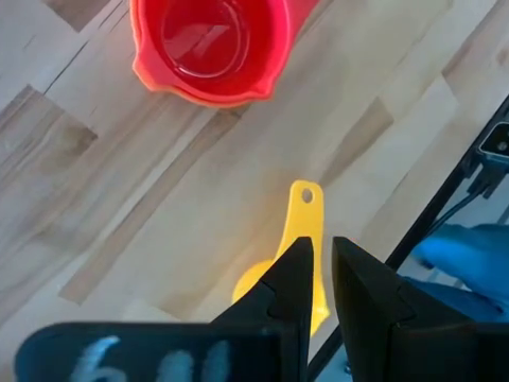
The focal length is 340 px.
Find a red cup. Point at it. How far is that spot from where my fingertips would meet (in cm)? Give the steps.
Where the fingertips would meet: pixel (325, 254), depth ≈ 11.0 cm
Red cup: pixel (214, 44), depth ≈ 22.0 cm
Forward = object depth - fingertip depth = 22.0 - 11.0 = 11.0 cm
Right of the fingertips ≈ -6.1 cm
Down from the fingertips ≈ -11.6 cm
Total distance = √(forward² + right² + down²) = √(11.0² + (-6.1)² + (-11.6)²) = 17.1 cm
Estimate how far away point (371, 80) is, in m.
0.296
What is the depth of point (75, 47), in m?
0.196
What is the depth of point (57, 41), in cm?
19.2
